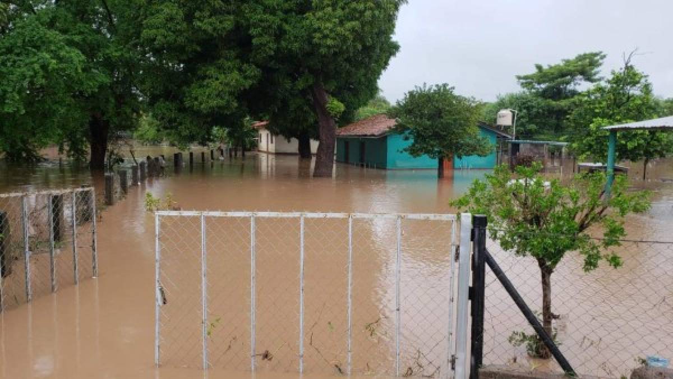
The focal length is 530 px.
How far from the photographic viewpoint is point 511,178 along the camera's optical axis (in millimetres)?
5840

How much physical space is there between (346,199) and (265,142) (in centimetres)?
3793

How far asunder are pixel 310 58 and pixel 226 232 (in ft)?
37.9

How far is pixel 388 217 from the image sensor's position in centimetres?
516

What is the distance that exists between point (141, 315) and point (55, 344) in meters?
1.10

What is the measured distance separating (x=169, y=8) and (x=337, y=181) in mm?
9823

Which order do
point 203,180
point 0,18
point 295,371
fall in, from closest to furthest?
point 295,371 → point 0,18 → point 203,180

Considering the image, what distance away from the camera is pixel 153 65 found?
2211cm

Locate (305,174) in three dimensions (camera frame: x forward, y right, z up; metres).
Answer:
(27.17, -1.57, 0.76)

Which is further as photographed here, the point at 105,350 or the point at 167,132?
the point at 167,132

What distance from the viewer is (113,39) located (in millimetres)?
22281

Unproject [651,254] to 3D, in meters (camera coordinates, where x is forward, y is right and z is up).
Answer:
(10.18, 6.05, -1.25)

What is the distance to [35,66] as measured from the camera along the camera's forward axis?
12.9 metres

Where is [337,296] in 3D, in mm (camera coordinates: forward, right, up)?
(7430, 20, -1505)

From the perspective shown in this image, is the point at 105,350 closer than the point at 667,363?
No

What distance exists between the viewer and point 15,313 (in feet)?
21.5

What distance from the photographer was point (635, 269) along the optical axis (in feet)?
30.0

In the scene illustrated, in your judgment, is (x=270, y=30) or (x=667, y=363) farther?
(x=270, y=30)

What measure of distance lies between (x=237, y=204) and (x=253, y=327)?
38.7ft

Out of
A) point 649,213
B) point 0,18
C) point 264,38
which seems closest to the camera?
point 0,18

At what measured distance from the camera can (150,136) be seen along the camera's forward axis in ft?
184

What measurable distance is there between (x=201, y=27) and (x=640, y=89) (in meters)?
18.4

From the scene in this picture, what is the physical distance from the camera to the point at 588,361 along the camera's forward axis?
546cm
